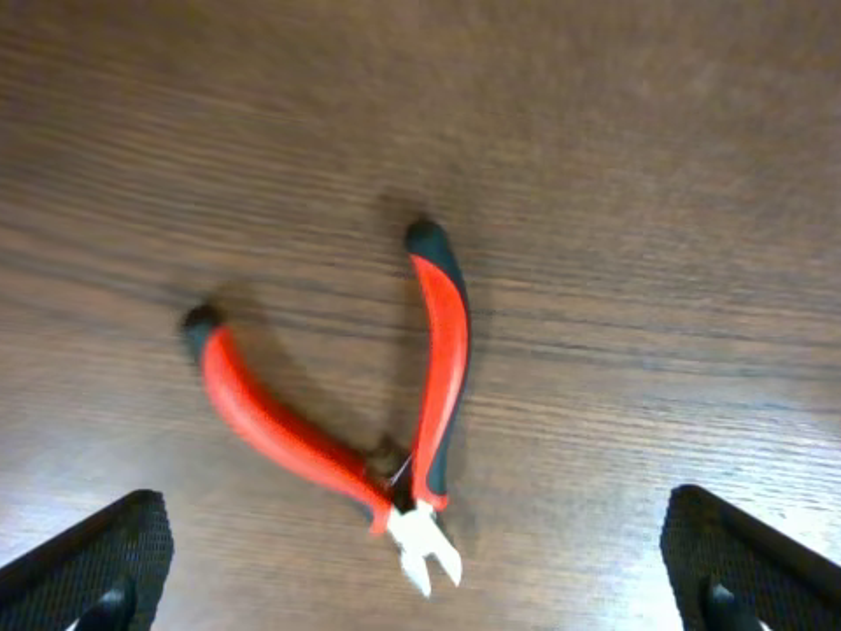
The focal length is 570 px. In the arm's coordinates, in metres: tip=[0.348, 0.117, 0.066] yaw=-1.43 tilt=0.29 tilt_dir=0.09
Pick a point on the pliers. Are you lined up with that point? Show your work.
Pliers: at (268, 426)
Going straight down, the gripper lands at: (413, 387)
Gap right in the picture ≈ -0.041 m
Gap up in the picture ≈ -0.008 m
Picture right, in the arm's axes = (cos(yaw), sin(yaw)) = (cos(-1.43), sin(-1.43)) = (0.140, -0.990)
Picture up, in the arm's axes = (-sin(yaw), cos(yaw)) = (0.990, 0.140)
Move = gap right × picture right + gap up × picture up = -0.041 × (0.140, -0.990) + (-0.008) × (0.990, 0.140) = (-0.014, 0.039) m
Target = tip + move = (0.348, 0.117) + (-0.014, 0.039) = (0.334, 0.156) m
Length of the move = √((-0.014)² + 0.039²) = 0.041 m
Lined up (within 0.02 m)? 0.041 ≥ 0.02, so no
